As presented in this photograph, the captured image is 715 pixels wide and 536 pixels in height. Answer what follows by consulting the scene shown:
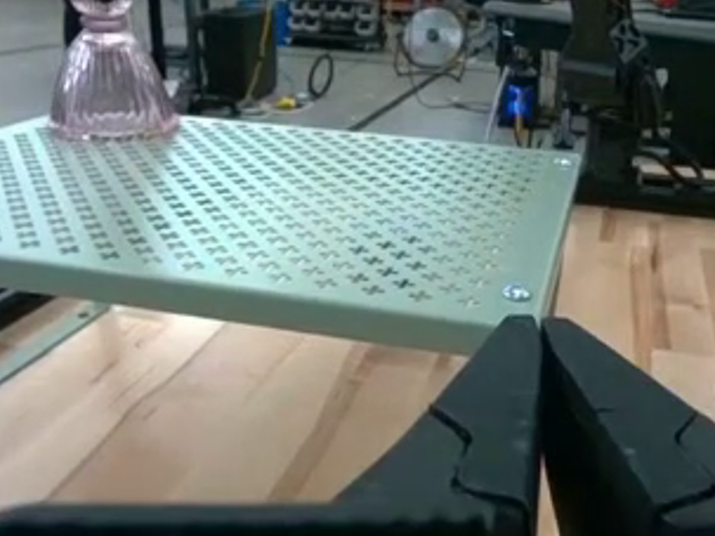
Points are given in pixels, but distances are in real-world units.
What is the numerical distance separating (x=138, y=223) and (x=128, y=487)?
0.483ft

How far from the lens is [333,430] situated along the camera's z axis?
15.98 inches

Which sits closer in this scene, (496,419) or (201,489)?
(496,419)

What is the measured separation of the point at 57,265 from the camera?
0.27 metres

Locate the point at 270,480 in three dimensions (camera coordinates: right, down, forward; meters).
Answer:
(-0.039, 0.100, 0.378)

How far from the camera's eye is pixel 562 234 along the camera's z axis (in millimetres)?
290

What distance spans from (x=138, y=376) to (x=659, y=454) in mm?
439

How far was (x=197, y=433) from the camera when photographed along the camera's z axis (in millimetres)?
419

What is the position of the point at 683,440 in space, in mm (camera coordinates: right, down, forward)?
(29, 16, 66)

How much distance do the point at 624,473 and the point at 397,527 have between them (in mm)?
37

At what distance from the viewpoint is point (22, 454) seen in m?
0.41

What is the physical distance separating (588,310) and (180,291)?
1.146 feet

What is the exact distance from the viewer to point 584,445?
7.8 centimetres

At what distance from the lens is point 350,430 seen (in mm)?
404

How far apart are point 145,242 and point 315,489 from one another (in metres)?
0.15

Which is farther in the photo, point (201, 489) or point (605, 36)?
point (605, 36)

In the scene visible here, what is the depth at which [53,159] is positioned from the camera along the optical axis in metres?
0.38

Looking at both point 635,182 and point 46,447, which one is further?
point 635,182

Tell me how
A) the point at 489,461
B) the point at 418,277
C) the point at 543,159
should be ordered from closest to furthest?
1. the point at 489,461
2. the point at 418,277
3. the point at 543,159

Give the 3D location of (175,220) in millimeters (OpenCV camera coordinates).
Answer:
(-67, -18, 302)

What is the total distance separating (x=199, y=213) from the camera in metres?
0.31

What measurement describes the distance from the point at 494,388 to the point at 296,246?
0.20 metres

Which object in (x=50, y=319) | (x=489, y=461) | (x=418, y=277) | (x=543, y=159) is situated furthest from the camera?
(x=50, y=319)
